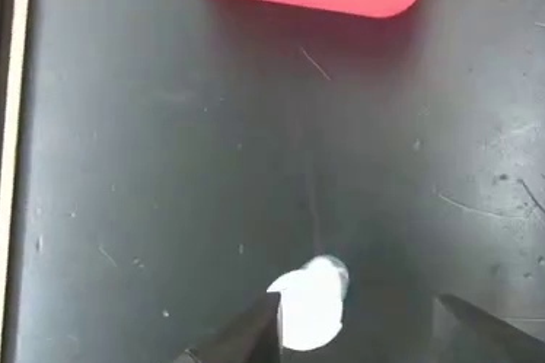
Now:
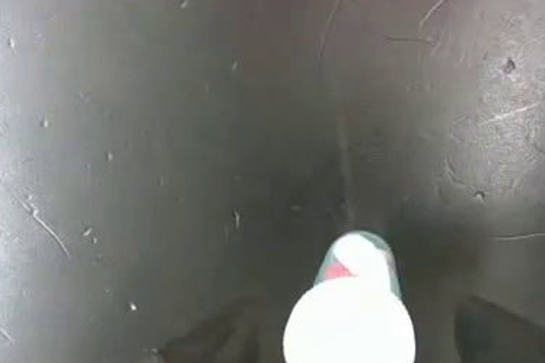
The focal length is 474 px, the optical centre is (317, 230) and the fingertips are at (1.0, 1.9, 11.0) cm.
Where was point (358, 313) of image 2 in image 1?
[313, 313]
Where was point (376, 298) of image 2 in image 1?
[327, 302]
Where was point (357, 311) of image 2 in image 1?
[313, 311]
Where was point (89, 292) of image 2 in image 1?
[135, 303]
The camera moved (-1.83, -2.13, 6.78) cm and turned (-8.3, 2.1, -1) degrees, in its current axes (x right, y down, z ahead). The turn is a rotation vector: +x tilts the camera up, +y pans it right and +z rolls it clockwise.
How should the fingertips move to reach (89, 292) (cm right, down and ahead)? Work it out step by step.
Same point in image 1: (135, 303)
Lens distortion: small
Without the rotation = (135, 303) rotated by (8.3, -2.1, 1) degrees = (116, 231)
Disparity in y = 231 - 292 = -61 px
Pixels from centre = 231 - 230 = 1 px
Depth = (focal length * move down - pixels from centre * move ahead) / disparity = (474 * (-2.13) - 1 * 6.78) / (-61) = (-1009.62 - 6.78) / (-61) = -1016.4 / (-61) = 16.7 cm
Right of the camera = (x - centre x) * depth / focal length = (89 - 317) * 16.7 / 474 = -8.0 cm
Down from the camera = (y - centre y) * depth / focal length = (292 - 230) * 16.7 / 474 = 2.2 cm
Offset = (right, down, depth) - fingertips = (-8.0, 2.2, 16.7) - (1.0, 1.9, 11.0) = (-9.0, 0.3, 5.7) cm
Is that point where the fingertips would close? no
